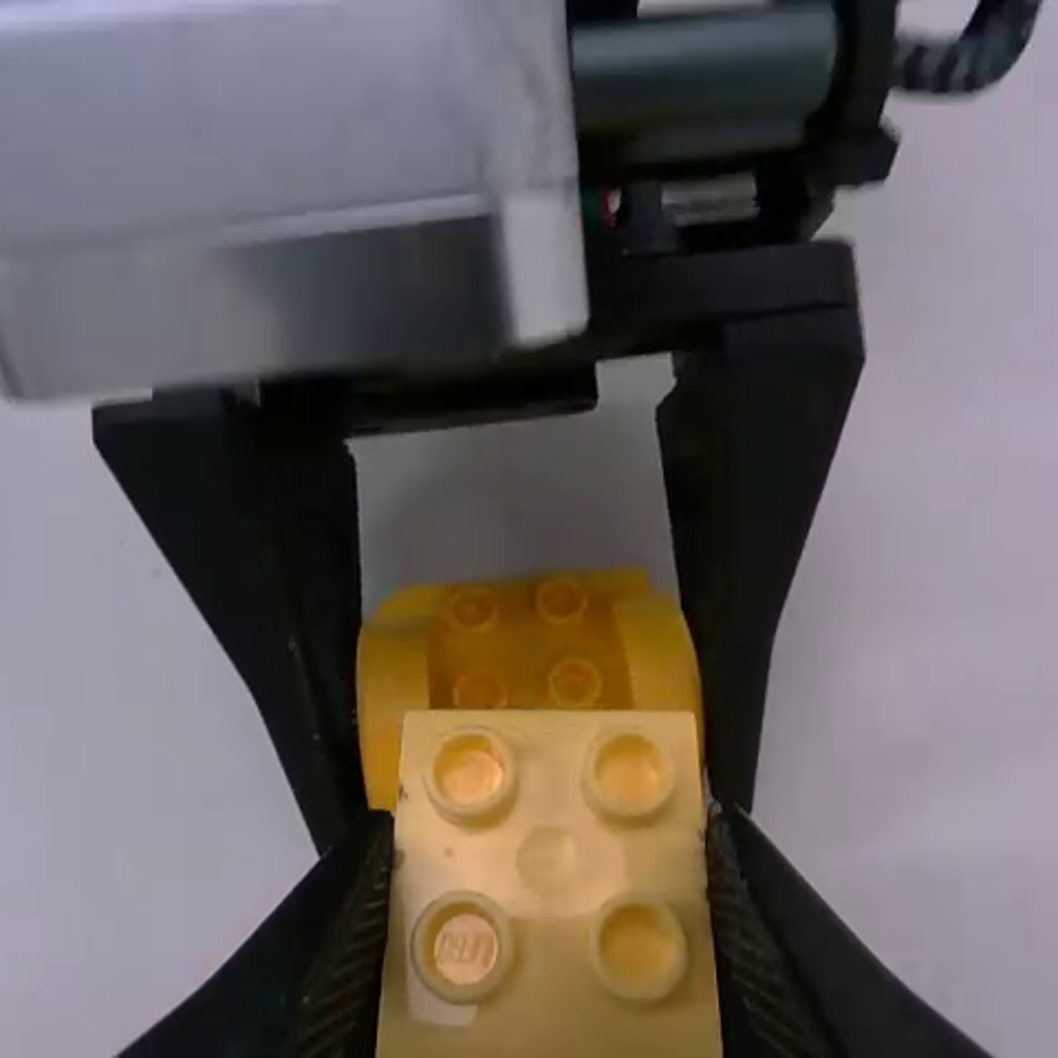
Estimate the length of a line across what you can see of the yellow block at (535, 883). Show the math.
Physical span ≈ 3.1 cm
Edges: (393, 883), (704, 883)
Apparent span = 704 - 393 = 311 px
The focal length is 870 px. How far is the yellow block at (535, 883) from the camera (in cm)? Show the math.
Distance from the camera = focal length * physical span / apparent span = 870 * 3.1 / 311 = 8.7 cm
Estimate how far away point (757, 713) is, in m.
0.13
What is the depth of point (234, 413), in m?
0.11
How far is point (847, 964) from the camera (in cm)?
6.1
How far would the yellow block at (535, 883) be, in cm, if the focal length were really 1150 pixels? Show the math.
Distance from the camera = focal length * physical span / apparent span = 1150 * 3.1 / 311 = 11.5 cm
